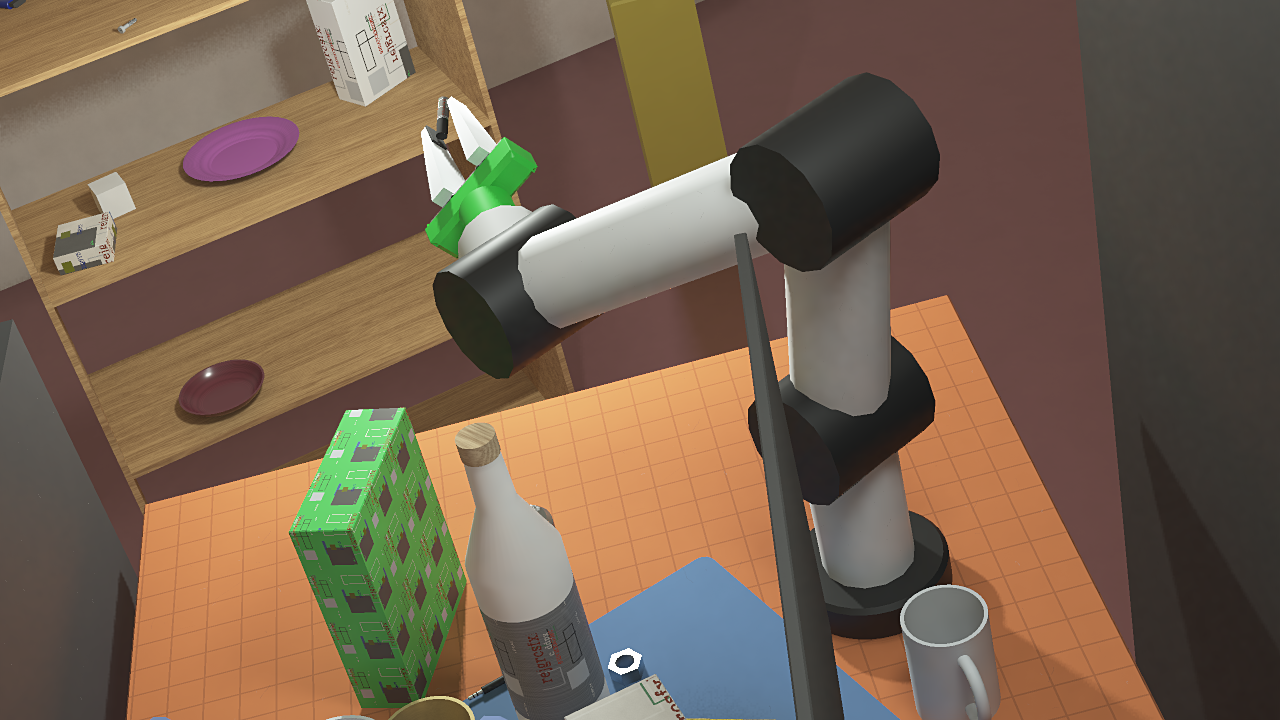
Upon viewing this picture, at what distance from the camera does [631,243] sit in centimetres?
148.3

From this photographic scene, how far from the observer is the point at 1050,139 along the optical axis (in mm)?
3521

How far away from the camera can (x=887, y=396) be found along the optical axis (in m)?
1.535

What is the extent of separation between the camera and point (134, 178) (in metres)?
2.819

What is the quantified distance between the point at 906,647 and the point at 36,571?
2.490 ft

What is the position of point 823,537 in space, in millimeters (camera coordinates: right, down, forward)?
(148, 143, 1620)

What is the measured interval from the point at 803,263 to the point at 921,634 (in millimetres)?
335

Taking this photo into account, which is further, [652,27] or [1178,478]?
[652,27]

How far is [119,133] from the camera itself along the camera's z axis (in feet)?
12.547

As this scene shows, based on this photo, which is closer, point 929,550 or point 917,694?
point 917,694

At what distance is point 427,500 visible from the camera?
1.712 m

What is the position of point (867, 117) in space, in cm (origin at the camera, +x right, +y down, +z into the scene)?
(15.5, -16.5, 137.1)

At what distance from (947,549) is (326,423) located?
5.945 ft

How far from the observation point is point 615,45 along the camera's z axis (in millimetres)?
4155

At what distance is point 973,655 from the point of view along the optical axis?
1492mm

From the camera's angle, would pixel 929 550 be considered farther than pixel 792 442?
Yes

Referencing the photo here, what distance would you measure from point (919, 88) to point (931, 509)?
2131 millimetres
